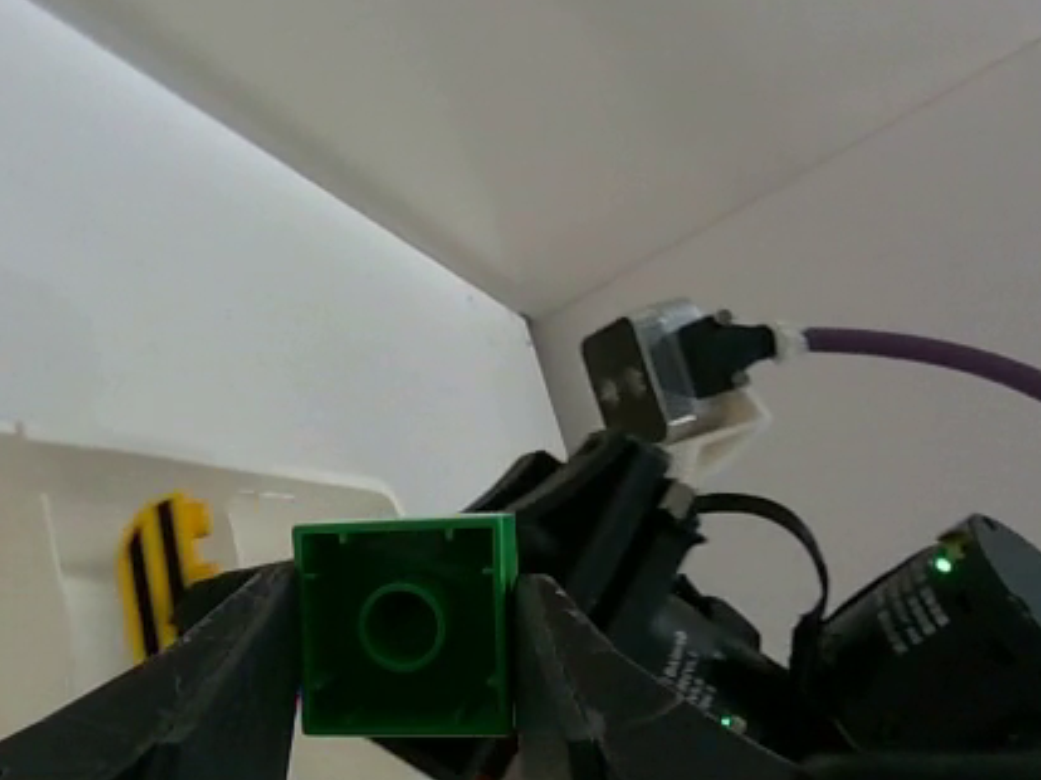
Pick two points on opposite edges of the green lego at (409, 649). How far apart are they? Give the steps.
True size ≈ 3.1 cm
Edge pixels: (403, 521), (414, 734)
Apparent size = √((414 − 403)² + (734 − 521)²) = 213 px
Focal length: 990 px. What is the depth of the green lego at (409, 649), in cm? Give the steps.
Distance from the camera = focal length × true size ÷ apparent size = 990 × 3.1 ÷ 213 = 14.4 cm
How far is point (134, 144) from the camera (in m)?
0.568
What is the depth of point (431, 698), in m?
0.144
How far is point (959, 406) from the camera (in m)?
0.794
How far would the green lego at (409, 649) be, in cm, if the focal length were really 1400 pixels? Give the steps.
Distance from the camera = focal length × true size ÷ apparent size = 1400 × 3.1 ÷ 213 = 20.4 cm
